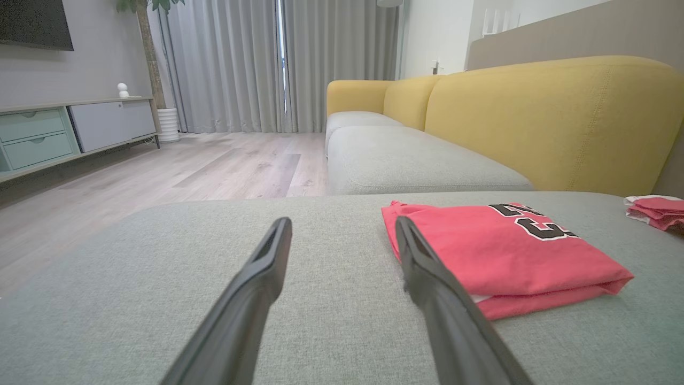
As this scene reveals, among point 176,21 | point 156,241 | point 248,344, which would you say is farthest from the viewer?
point 176,21

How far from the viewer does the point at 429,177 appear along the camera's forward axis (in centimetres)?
69.8

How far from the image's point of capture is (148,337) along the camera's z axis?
20.6 cm

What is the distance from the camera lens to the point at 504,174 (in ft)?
2.428

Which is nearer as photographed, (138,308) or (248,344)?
(248,344)

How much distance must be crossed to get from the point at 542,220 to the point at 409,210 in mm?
151

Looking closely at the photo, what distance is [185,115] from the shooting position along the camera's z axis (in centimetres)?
347.3

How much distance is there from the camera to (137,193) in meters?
1.486

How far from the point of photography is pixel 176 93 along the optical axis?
336.0cm

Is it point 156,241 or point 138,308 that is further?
point 156,241

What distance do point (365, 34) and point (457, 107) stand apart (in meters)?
2.631

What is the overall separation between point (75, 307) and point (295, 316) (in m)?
0.214

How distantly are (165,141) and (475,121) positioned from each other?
3.092 meters

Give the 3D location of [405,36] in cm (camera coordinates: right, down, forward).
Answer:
(73.6, -192.6, 296.1)

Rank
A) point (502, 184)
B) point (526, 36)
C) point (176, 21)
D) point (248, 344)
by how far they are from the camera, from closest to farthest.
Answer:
point (248, 344), point (502, 184), point (526, 36), point (176, 21)

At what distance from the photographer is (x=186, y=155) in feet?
7.606

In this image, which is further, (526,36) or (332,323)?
(526,36)

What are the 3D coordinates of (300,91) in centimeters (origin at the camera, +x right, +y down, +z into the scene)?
(-55.1, -149.5, 346.5)

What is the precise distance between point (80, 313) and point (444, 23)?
255.2cm

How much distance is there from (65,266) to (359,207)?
394 mm

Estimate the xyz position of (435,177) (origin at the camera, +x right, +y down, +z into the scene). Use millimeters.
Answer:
(250, -71, 699)

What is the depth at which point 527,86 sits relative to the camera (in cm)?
81.3

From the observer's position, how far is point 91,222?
1.157 metres
